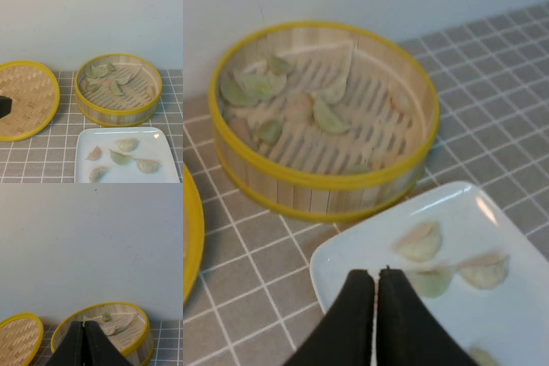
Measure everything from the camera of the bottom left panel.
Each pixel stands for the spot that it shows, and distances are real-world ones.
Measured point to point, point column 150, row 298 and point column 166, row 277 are 7.9 cm apart.
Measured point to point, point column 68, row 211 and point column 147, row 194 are 20.6 cm apart.
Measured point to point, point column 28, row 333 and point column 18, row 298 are 16.0 cm apart.
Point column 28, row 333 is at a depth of 74.6 cm.
